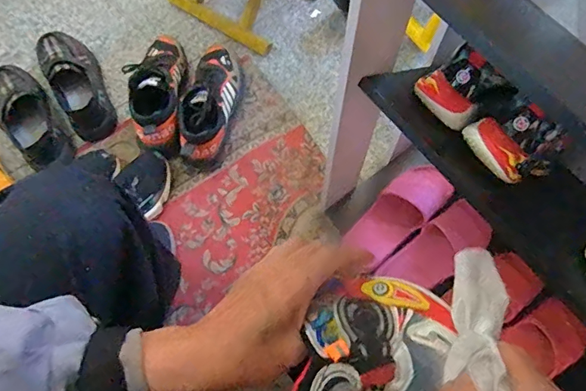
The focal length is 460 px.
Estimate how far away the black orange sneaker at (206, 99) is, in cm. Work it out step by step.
Edge pixels: (226, 48), (189, 165)
True span across the line of sight ≈ 23.6 cm
Span in pixels = √((226 - 189)² + (165 - 48)²) = 123 px
Depth = focal length · true span / span in pixels = 460 · 23.6 / 123 = 88.3 cm
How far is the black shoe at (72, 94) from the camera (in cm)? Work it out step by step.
Edge pixels: (51, 31), (105, 138)
True span across the line of sight ≈ 23.8 cm
Span in pixels = √((105 - 51)² + (138 - 31)²) = 120 px
Depth = focal length · true span / span in pixels = 460 · 23.8 / 120 = 91.2 cm
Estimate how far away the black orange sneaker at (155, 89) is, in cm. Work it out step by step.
Edge pixels: (162, 35), (147, 148)
True span across the line of sight ≈ 22.1 cm
Span in pixels = √((162 - 147)² + (148 - 35)²) = 114 px
Depth = focal length · true span / span in pixels = 460 · 22.1 / 114 = 89.2 cm
